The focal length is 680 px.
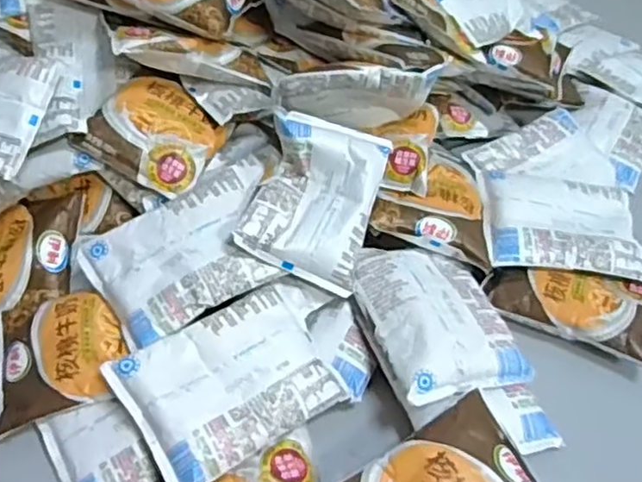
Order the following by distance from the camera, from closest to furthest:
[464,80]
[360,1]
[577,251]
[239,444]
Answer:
[239,444] → [360,1] → [577,251] → [464,80]

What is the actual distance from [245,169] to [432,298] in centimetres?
17.0

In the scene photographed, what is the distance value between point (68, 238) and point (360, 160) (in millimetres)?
225

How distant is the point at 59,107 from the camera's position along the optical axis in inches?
19.38

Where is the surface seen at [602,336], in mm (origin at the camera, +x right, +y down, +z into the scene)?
(197, 66, 477)

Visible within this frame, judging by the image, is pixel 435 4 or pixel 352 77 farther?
pixel 435 4

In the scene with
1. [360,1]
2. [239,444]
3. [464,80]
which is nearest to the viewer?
[239,444]

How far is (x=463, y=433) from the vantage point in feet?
1.345

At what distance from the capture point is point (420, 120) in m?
0.541

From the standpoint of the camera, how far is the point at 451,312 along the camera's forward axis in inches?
18.14

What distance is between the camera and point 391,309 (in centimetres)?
46.0

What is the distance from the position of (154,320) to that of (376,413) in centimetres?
15.9

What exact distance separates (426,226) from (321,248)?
8.6cm

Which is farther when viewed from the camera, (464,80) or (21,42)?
(464,80)

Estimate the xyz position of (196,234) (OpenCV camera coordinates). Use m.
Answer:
(-0.086, -0.004, 0.467)

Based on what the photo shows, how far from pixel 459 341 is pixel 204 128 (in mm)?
251

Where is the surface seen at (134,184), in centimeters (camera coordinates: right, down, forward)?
(-14.1, -4.3, 51.1)

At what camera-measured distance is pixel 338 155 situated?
1.591 ft

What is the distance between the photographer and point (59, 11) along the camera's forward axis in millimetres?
547

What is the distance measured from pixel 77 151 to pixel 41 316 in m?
0.123

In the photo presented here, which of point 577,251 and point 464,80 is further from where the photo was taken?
point 464,80

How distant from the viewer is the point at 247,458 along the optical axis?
0.413 metres

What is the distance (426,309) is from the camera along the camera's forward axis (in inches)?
17.92
